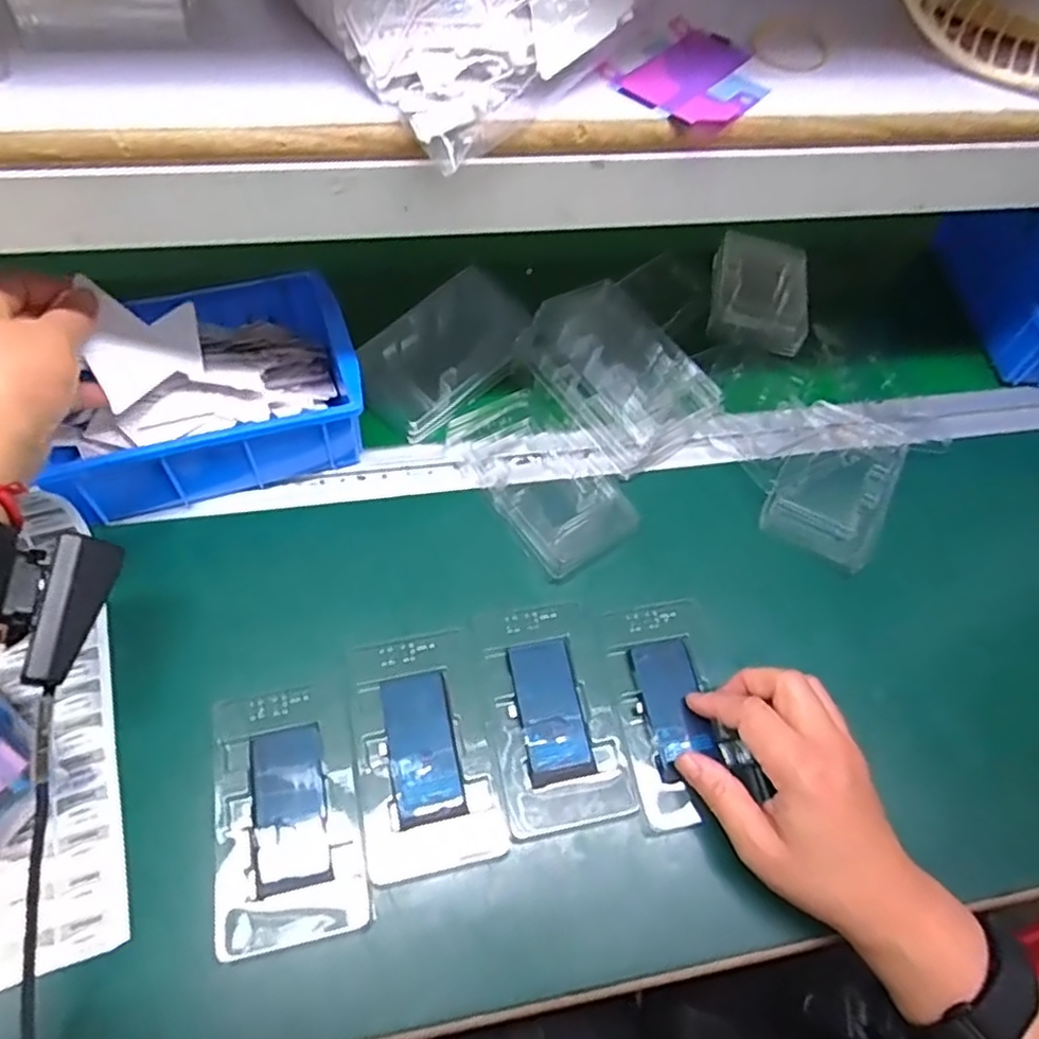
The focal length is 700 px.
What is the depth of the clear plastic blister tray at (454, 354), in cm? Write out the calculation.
Edges: (372, 411), (512, 296)
True span ≈ 13.4 cm
Span in the image = sqrt((512 - 372)^2 + (411 - 296)^2) = 181 px
Depth = focal length * true span / span in the image = 700 * 13.4 / 181 = 51.8 cm
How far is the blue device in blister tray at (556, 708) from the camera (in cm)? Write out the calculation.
Edges: (524, 609), (577, 829)
True span ≈ 13.0 cm
Span in the image = sqrt((577 - 524)^2 + (829 - 609)^2) = 226 px
Depth = focal length * true span / span in the image = 700 * 13.0 / 226 = 40.3 cm
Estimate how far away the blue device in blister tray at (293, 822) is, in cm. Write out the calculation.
Edges: (264, 693), (295, 946)
True span ≈ 13.2 cm
Span in the image = sqrt((295 - 264)^2 + (946 - 693)^2) = 255 px
Depth = focal length * true span / span in the image = 700 * 13.2 / 255 = 36.2 cm
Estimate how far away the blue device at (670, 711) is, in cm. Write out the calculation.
Edges: (635, 645), (677, 780)
True span ≈ 8.3 cm
Span in the image = sqrt((677 - 635)^2 + (780 - 645)^2) = 141 px
Depth = focal length * true span / span in the image = 700 * 8.3 / 141 = 41.2 cm
